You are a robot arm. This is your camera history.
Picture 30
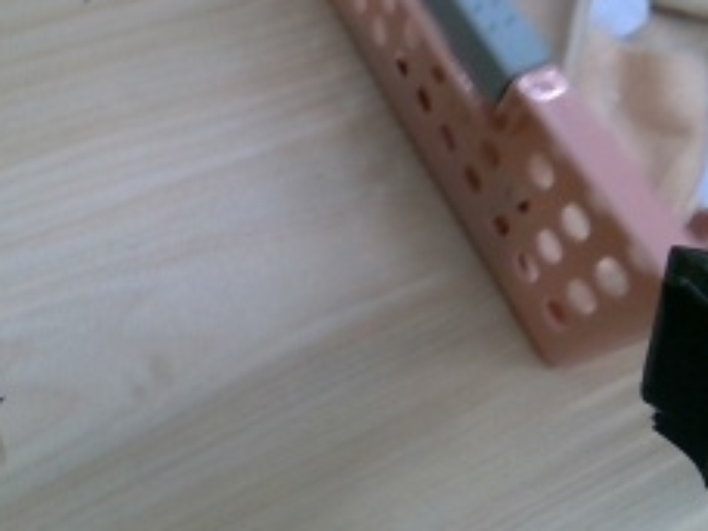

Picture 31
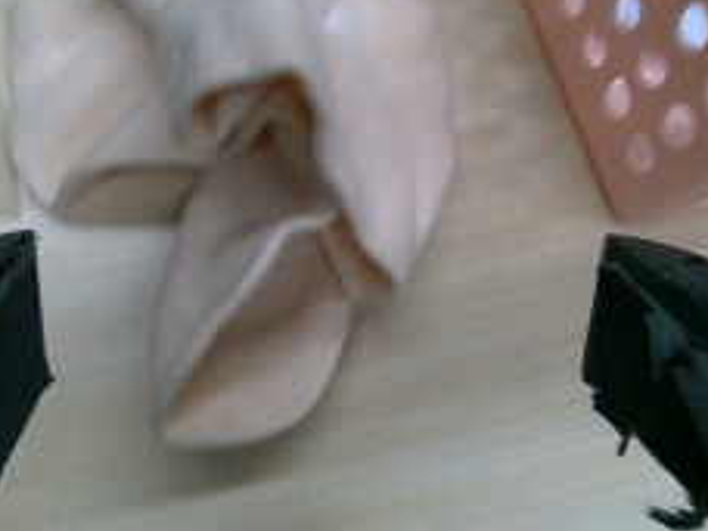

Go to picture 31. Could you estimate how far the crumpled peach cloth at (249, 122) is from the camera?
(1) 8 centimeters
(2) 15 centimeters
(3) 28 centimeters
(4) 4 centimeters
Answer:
(2) 15 centimeters
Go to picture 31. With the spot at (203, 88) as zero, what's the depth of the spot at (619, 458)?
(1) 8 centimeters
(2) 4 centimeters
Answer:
(2) 4 centimeters
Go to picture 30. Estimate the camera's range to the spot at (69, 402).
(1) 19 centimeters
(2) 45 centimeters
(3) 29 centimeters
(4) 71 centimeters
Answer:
(1) 19 centimeters
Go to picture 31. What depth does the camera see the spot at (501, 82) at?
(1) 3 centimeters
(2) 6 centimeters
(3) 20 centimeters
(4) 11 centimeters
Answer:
(3) 20 centimeters
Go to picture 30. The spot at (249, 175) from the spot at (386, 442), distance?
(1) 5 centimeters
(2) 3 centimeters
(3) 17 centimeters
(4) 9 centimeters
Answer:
(4) 9 centimeters
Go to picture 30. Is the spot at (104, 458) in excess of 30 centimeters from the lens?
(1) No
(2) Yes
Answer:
(1) No
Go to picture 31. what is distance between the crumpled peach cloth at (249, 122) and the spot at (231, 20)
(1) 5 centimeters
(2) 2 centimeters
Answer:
(2) 2 centimeters
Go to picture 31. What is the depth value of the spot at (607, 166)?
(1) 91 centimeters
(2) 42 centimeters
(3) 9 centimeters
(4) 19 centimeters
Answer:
(4) 19 centimeters
